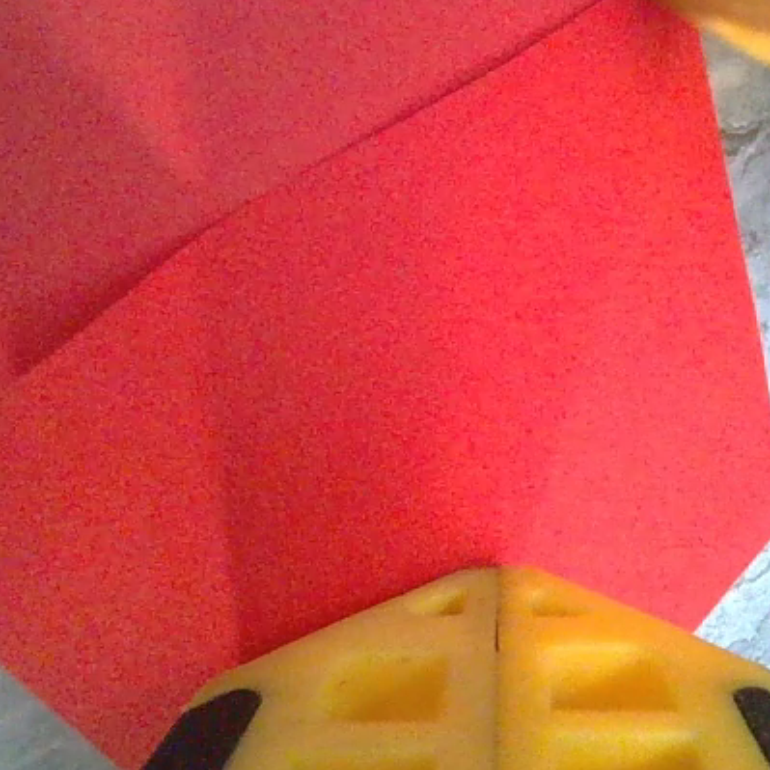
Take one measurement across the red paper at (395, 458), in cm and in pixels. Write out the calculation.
Physical span: about 10.0 cm
Endpoints: (20, 675), (742, 258)
Span in pixels = sqrt((742 - 20)^2 + (675 - 258)^2) = 834 px
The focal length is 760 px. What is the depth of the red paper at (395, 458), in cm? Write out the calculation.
Distance from the camera = focal length * physical span / span in pixels = 760 * 10.0 / 834 = 9.1 cm
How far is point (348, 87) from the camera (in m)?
0.070
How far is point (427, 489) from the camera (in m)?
0.083
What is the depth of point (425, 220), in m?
0.077
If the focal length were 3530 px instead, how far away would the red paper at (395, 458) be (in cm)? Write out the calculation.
Distance from the camera = focal length * physical span / span in pixels = 3530 * 10.0 / 834 = 42.3 cm
